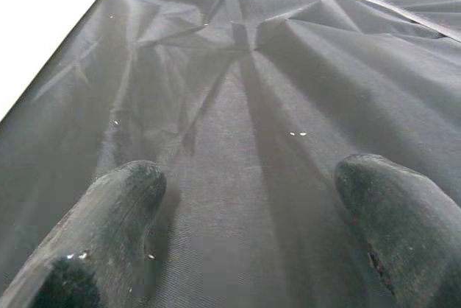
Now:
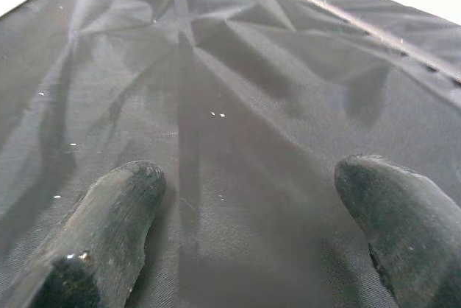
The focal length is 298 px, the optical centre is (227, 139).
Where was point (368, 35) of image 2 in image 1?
[442, 36]
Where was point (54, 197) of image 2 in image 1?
hidden
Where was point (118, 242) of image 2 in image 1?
on the gripper
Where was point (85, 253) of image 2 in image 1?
on the gripper
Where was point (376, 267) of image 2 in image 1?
on the gripper
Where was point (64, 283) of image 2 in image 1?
on the gripper
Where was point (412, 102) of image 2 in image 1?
out of view
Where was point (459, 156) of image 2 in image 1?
out of view
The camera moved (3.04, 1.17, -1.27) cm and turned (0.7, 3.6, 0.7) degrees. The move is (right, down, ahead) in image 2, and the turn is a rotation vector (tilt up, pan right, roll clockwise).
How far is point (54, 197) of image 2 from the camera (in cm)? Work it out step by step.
In image 1: hidden, so can't triangulate
Estimated depth ≈ 11.3 cm
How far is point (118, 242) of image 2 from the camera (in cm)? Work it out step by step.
In image 1: it moves with the camera, so can't triangulate
Estimated depth ≈ 6.7 cm
